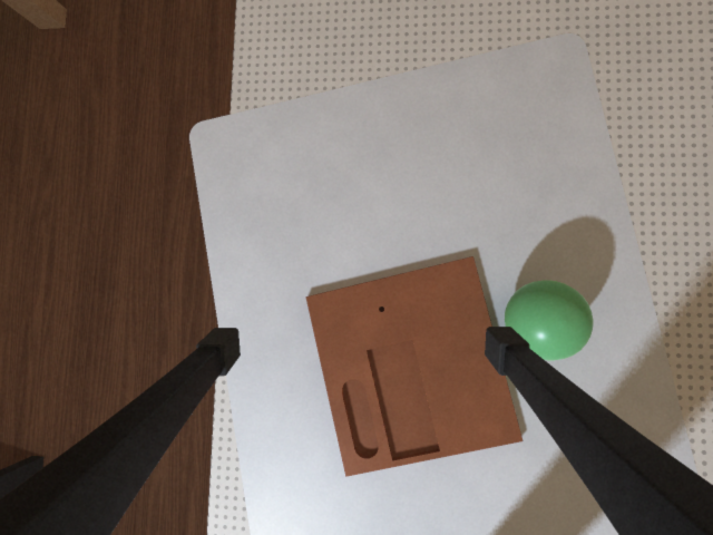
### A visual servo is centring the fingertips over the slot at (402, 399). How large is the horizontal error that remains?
approximately 8.0 cm

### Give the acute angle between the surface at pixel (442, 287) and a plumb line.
approximately 90°

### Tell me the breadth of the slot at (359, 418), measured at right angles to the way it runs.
approximately 2.3 cm

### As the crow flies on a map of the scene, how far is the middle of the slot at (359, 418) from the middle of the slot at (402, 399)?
approximately 4.4 cm

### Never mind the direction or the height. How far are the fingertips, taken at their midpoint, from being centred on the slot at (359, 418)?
approximately 9.8 cm

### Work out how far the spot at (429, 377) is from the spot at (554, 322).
approximately 11.9 cm

